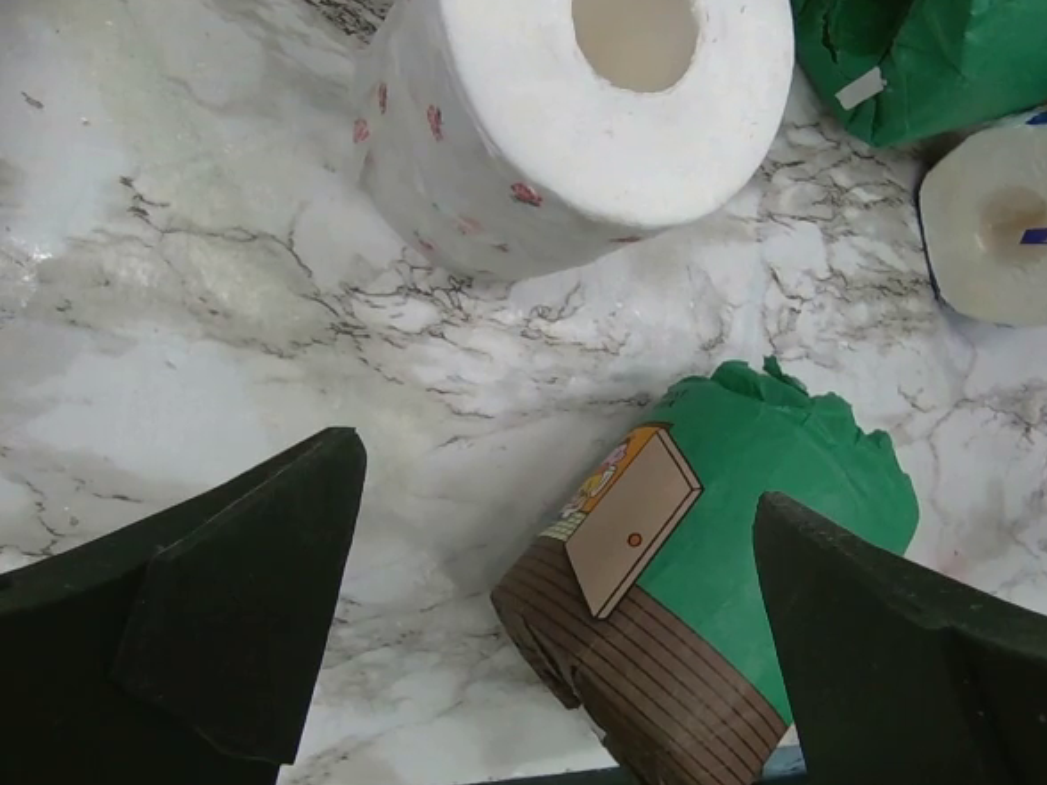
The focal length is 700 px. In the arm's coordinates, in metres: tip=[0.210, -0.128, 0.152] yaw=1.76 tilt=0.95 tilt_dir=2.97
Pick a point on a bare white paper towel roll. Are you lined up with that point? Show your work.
Bare white paper towel roll: pixel (543, 127)
Going straight down, the gripper lands at: (401, 465)
Offset right in the image ≈ 0.010 m
Offset up in the image ≈ 0.091 m
Image right, in the arm's axes = (cos(yaw), sin(yaw)) = (cos(1.76), sin(1.76)) = (-0.188, 0.982)
Image up, in the arm's axes = (-sin(yaw), cos(yaw)) = (-0.982, -0.188)
Move = offset right × image right + offset up × image up = 0.010 × (-0.188, 0.982) + 0.091 × (-0.982, -0.188) = (-0.091, -0.007) m
New position = tip + move = (0.210, -0.128) + (-0.091, -0.007) = (0.119, -0.135) m
Distance to move = √((-0.091)² + (-0.007)²) = 0.091 m
Lined up (within 0.02 m)? 0.091 ≥ 0.02, so no
